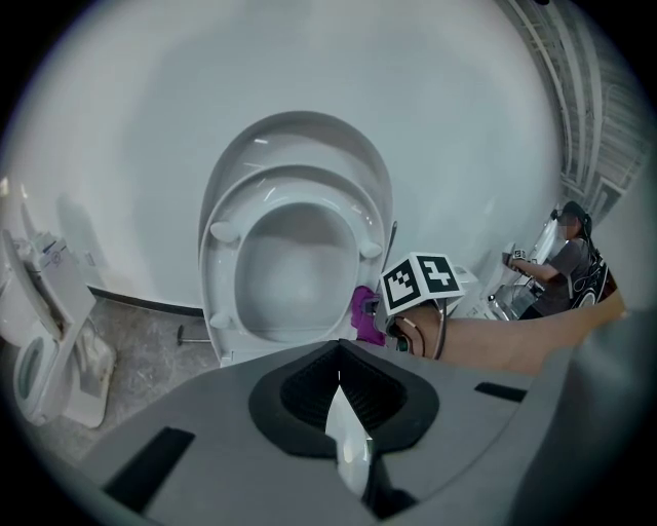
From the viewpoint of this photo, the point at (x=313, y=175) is 8.4 in away.
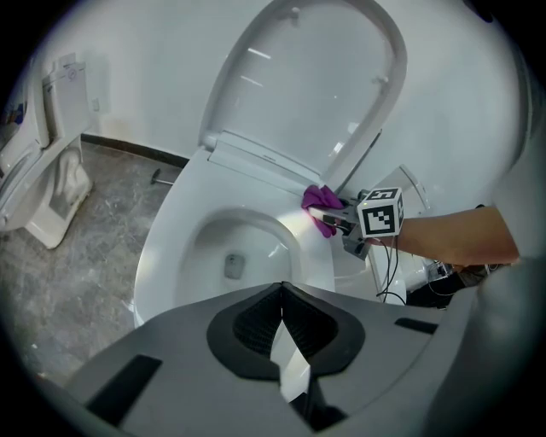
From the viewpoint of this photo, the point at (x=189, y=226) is 7.5 in away.
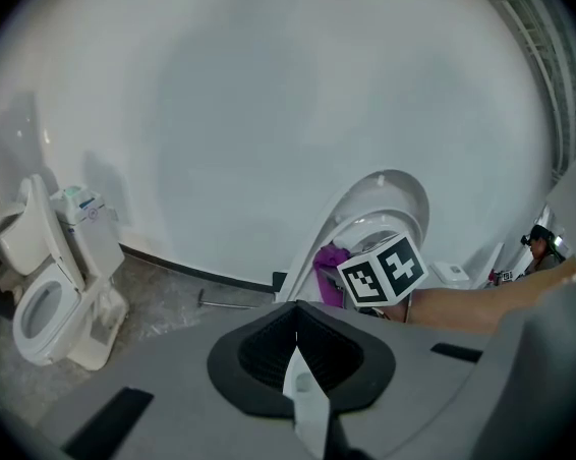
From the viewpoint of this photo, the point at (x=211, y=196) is 26.4 in away.
